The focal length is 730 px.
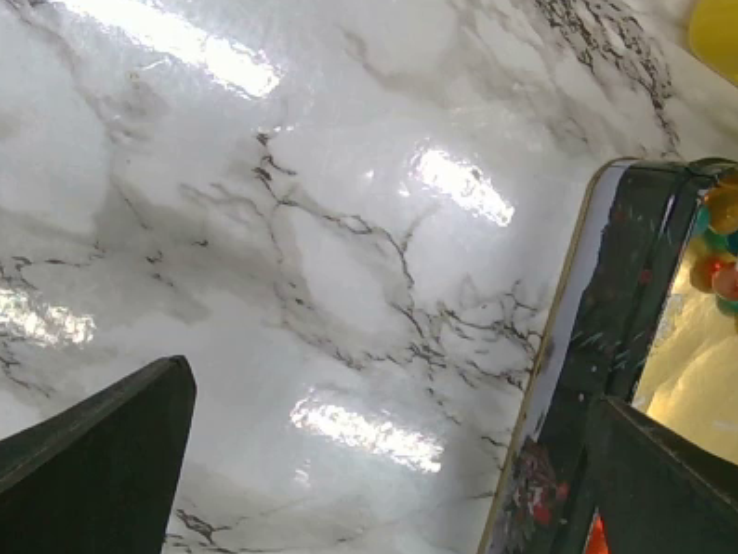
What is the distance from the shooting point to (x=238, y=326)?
223mm

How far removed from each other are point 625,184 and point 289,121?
4.07 inches

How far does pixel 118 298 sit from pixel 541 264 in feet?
0.437

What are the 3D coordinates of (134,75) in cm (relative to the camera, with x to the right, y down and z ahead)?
(-6.3, -5.4, 20.4)

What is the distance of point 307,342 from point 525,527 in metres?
0.093

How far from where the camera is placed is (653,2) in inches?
9.16

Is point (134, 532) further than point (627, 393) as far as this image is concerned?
No

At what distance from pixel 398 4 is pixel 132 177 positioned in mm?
91

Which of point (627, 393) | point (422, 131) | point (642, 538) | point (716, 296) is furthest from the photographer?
point (716, 296)

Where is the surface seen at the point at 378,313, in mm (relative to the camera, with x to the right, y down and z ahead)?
(3, 12, 232)

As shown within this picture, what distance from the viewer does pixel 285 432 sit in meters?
0.232

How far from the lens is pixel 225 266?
0.219 metres

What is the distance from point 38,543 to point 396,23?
0.172m

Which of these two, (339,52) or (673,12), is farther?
(673,12)

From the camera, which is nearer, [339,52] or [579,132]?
[339,52]

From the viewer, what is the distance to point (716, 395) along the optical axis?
26.5 cm

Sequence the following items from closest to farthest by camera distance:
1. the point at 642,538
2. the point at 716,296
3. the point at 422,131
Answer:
the point at 642,538, the point at 422,131, the point at 716,296

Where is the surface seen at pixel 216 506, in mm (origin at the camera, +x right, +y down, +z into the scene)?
(-49, 74, 232)

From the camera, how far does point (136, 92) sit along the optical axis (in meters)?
0.205

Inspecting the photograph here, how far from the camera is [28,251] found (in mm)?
206

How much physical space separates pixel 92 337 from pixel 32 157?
5.2 centimetres

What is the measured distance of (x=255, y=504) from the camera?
0.235 metres

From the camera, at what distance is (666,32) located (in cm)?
23.5
